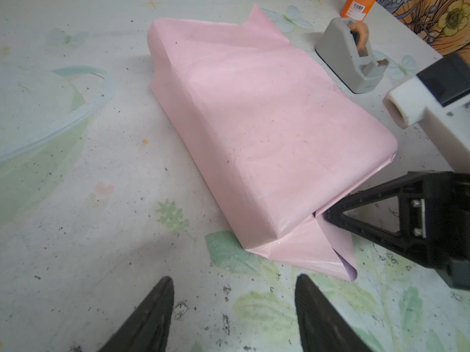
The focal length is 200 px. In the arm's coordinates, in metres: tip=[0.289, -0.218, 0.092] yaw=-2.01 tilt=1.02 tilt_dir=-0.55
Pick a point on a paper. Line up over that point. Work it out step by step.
Paper: pixel (266, 124)
Where the gripper would land: (216, 296)
Error right in the picture ≈ 0.025 m
Error up in the picture ≈ 0.102 m
Picture right, in the arm's axes = (cos(yaw), sin(yaw)) = (cos(-2.01), sin(-2.01)) = (-0.425, -0.905)
Picture up, in the arm's axes = (-sin(yaw), cos(yaw)) = (0.905, -0.425)
Move = error right × picture right + error up × picture up = 0.025 × (-0.425, -0.905) + 0.102 × (0.905, -0.425) = (0.082, -0.066) m
Goal = tip + move = (0.289, -0.218) + (0.082, -0.066) = (0.371, -0.284) m
Distance to move = √(0.082² + (-0.066)²) = 0.105 m
Lined up already (within 0.02 m)? 0.105 ≥ 0.02, so no
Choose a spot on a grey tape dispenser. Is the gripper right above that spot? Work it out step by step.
Grey tape dispenser: pixel (351, 53)
Where the gripper would land: (216, 296)
Error right in the picture ≈ 0.193 m
Error up in the picture ≈ 0.305 m
Picture right, in the arm's axes = (cos(yaw), sin(yaw)) = (cos(-2.01), sin(-2.01)) = (-0.425, -0.905)
Picture up, in the arm's axes = (-sin(yaw), cos(yaw)) = (0.905, -0.425)
Move = error right × picture right + error up × picture up = 0.193 × (-0.425, -0.905) + 0.305 × (0.905, -0.425) = (0.194, -0.304) m
Goal = tip + move = (0.289, -0.218) + (0.194, -0.304) = (0.483, -0.522) m
Distance to move = √(0.194² + (-0.304)²) = 0.361 m
Lined up (within 0.02 m)? 0.361 ≥ 0.02, so no
